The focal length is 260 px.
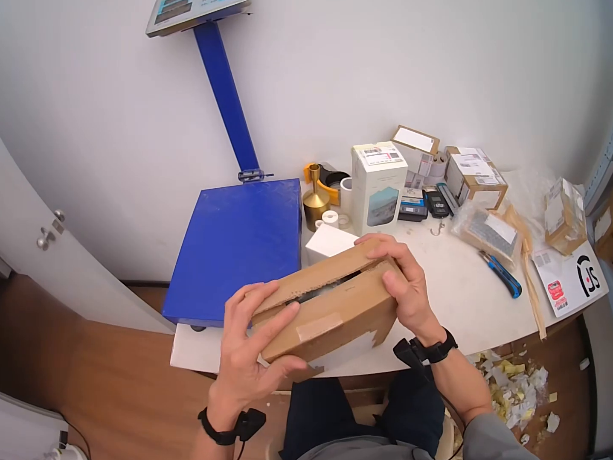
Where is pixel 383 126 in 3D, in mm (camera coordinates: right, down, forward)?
(243, -318, 744)

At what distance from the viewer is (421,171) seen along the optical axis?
0.66m

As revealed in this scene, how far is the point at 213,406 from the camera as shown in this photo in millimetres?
289

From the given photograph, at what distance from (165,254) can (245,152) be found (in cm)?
88.5

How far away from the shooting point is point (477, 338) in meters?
0.47

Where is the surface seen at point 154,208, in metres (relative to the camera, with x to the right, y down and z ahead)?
(-0.761, -0.106, 1.158)

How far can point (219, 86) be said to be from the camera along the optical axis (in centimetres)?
54.5

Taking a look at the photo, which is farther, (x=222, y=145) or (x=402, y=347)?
(x=222, y=145)

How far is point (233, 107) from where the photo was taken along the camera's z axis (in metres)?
0.60

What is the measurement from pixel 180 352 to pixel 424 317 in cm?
51.7

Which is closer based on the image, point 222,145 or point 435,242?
point 435,242

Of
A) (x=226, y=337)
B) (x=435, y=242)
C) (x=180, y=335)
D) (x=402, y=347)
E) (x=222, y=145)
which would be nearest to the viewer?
(x=226, y=337)

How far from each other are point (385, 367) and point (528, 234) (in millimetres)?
560

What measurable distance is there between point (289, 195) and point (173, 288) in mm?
364

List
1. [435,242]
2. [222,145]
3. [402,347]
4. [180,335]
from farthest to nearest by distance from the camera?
[222,145] → [435,242] → [180,335] → [402,347]

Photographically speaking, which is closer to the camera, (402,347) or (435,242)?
(402,347)

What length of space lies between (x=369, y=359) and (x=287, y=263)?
26.6 centimetres

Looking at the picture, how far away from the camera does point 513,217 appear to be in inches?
23.58

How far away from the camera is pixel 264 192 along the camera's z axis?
0.69 metres

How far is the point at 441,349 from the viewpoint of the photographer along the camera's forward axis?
327mm

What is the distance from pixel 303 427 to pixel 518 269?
2.352ft

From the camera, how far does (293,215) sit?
626mm

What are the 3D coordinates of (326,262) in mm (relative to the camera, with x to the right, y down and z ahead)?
(26, 42, 339)
